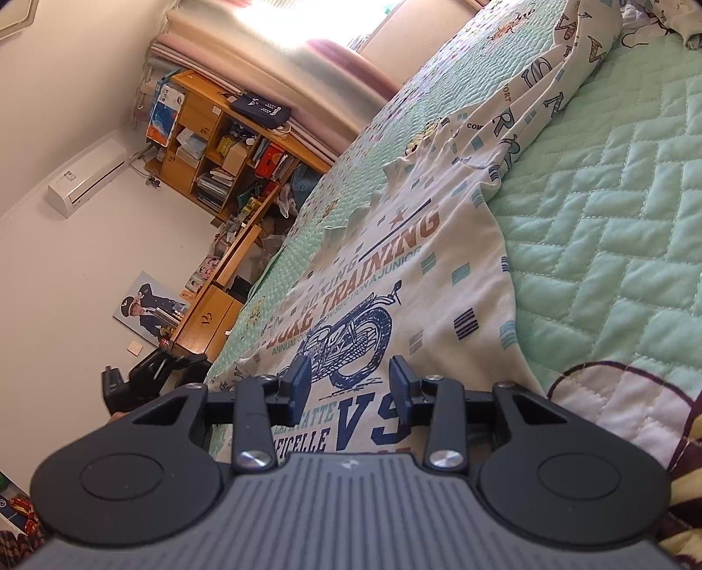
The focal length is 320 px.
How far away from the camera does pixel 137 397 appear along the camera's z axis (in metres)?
0.37

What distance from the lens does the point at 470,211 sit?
0.538 ft

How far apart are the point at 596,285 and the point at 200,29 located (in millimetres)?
2916

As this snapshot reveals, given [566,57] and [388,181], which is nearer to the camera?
[566,57]

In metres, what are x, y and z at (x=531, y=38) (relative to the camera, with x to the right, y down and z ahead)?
(0.211, -0.292, 0.258)

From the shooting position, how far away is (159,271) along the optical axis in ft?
6.89

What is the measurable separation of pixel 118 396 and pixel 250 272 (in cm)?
215.8

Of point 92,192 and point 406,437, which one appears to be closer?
point 406,437

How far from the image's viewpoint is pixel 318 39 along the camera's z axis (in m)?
1.81

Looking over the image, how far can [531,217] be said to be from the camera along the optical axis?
13.2cm

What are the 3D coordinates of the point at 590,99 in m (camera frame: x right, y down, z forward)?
(0.136, -0.106, 0.126)

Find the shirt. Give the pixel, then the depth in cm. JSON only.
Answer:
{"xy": [386, 280], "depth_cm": 22.8}

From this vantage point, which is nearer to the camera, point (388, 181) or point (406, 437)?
point (406, 437)

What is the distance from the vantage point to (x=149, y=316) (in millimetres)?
1871

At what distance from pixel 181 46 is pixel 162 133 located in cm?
77.6

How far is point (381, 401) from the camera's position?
0.487 ft

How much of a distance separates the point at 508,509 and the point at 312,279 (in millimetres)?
425

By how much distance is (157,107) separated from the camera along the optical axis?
1988 millimetres
